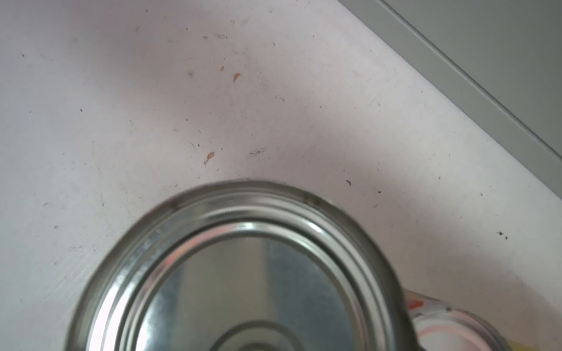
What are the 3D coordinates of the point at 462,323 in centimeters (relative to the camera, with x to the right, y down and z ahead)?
(7.4, 5.8, 10.8)

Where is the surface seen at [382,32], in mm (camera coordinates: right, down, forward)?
(81, -109, 219)

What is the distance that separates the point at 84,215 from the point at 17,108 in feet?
0.290

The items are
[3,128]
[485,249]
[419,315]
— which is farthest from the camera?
[485,249]

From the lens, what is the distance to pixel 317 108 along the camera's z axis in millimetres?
198

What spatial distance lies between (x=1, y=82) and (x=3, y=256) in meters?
0.116

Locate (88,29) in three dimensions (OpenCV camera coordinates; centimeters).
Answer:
(-14.7, -10.4, 17.2)

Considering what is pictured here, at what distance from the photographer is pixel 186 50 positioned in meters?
0.185

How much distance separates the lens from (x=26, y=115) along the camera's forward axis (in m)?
0.151

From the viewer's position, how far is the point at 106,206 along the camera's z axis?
0.151 metres

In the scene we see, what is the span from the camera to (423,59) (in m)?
0.214

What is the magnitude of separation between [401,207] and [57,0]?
30.2 cm

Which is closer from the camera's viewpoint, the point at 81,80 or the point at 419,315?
the point at 419,315

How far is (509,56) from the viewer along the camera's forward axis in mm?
182

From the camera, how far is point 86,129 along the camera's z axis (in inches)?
6.23

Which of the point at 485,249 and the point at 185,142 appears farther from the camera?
the point at 485,249

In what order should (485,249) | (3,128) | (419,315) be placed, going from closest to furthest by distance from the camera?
1. (419,315)
2. (3,128)
3. (485,249)

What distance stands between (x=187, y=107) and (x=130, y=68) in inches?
2.01

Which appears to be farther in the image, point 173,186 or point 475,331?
point 173,186

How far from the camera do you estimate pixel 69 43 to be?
0.549ft

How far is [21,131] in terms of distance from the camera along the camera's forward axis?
0.149m

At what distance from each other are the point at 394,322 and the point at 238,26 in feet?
0.684

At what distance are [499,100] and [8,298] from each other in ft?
1.186
